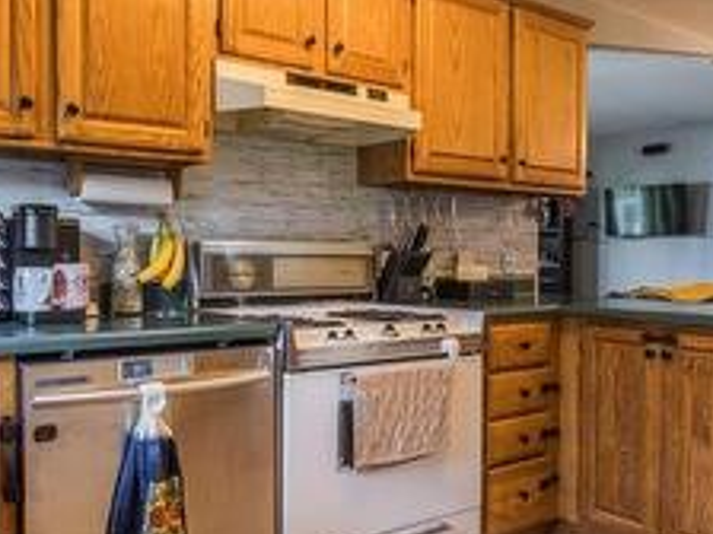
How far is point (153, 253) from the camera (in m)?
2.31
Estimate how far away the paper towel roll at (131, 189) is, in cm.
227.0
